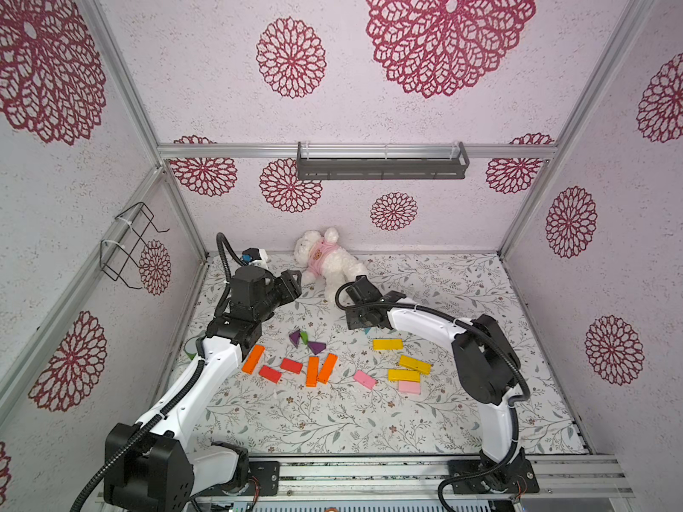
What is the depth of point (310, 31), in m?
0.740
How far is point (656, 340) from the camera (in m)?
0.687
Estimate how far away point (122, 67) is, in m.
0.775
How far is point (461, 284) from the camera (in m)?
1.146
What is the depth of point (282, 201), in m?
1.110
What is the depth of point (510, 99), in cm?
85.5
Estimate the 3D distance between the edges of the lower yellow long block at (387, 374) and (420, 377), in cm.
9.3
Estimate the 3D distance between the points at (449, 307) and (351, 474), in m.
0.597
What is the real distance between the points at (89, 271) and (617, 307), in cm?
122.9
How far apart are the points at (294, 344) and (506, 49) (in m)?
0.957
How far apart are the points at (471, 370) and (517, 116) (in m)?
0.761
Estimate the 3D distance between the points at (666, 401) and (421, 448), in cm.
52.5
